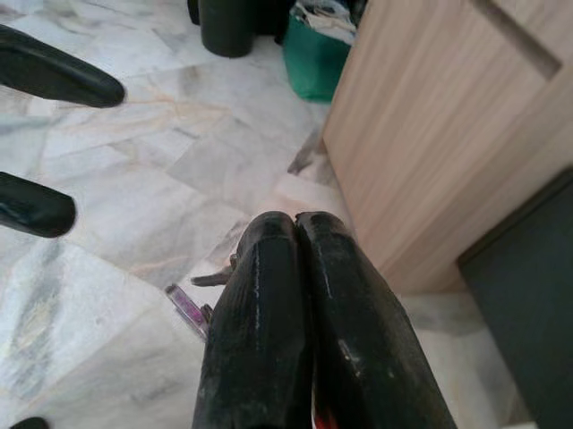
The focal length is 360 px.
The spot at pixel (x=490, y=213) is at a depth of 69.7 cm.
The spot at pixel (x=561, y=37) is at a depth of 44.5 cm.
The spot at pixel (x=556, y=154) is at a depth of 57.8 cm.
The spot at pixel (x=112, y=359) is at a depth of 77.9 cm.
